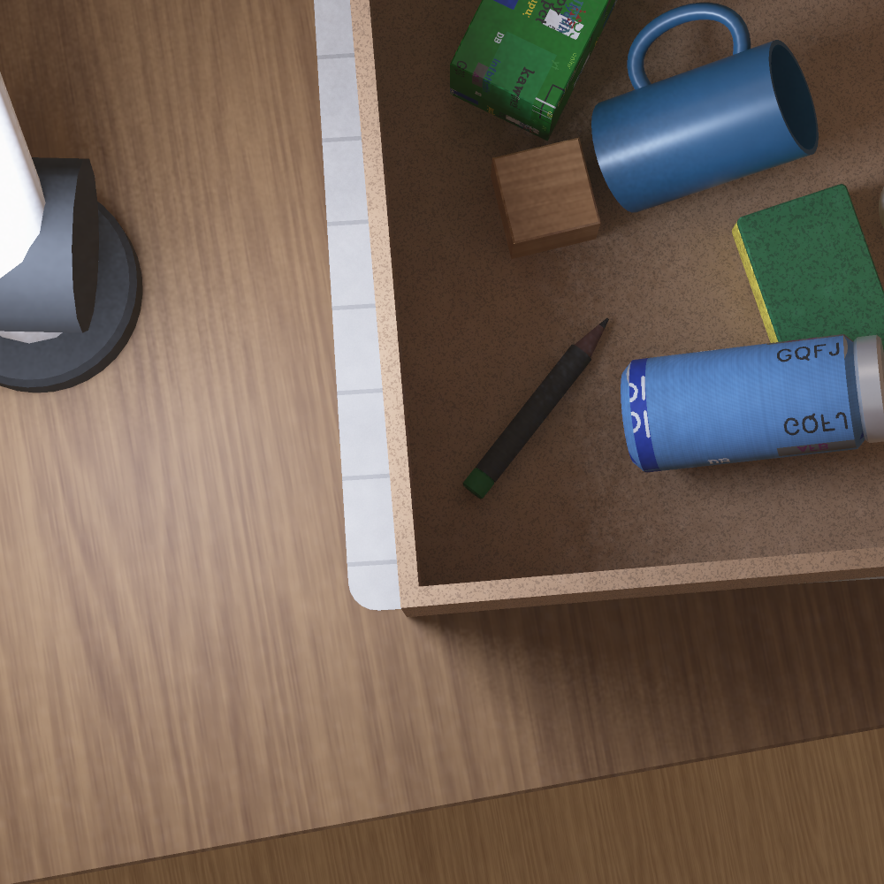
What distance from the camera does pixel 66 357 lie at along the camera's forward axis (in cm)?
141.9

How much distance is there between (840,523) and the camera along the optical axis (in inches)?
56.64

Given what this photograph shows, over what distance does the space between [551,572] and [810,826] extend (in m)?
0.774

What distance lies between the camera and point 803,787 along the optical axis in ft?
6.965

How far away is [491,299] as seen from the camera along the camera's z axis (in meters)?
1.453

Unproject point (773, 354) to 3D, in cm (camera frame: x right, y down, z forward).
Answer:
(18.6, -5.0, 136.6)

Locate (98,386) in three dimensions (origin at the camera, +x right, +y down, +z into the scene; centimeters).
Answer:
(-20.6, -3.3, 145.2)

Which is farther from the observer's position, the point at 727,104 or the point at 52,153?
the point at 52,153

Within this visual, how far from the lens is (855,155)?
4.793 ft

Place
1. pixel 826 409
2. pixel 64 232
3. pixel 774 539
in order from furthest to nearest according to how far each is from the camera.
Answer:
pixel 774 539
pixel 826 409
pixel 64 232

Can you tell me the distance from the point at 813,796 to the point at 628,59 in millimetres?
912

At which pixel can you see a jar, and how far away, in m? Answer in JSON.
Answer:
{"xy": [753, 402], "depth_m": 1.356}

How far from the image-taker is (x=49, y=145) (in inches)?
57.76

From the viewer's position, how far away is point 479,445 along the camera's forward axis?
144.4 centimetres

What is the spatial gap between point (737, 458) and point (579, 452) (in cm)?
10.8

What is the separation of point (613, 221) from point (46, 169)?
36.1cm

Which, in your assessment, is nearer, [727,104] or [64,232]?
[64,232]

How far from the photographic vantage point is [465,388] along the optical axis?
1448 mm

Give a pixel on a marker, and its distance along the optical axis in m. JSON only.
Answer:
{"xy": [533, 413], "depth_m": 1.431}
